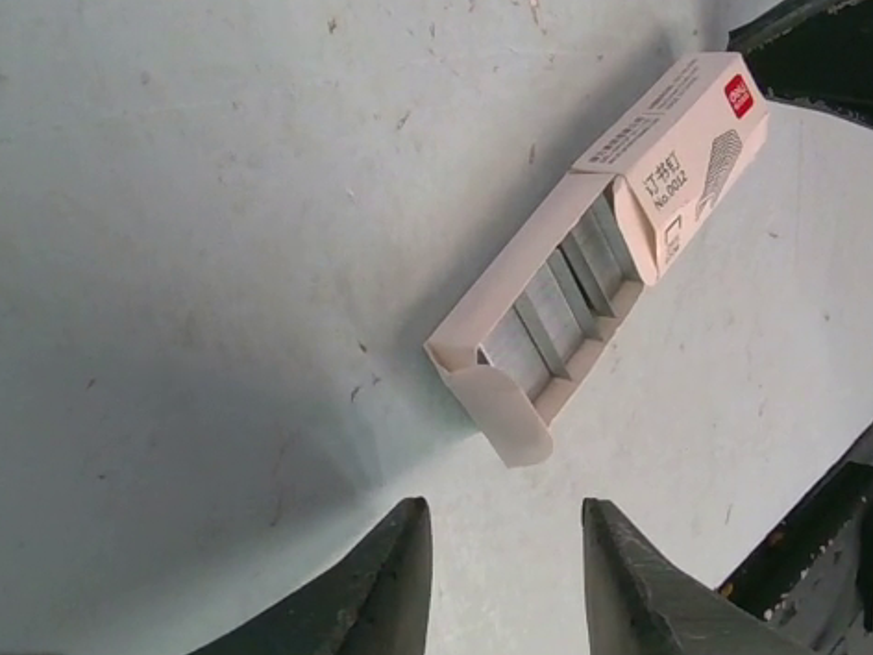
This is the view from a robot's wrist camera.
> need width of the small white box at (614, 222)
3.1cm
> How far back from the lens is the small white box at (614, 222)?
16.7cm
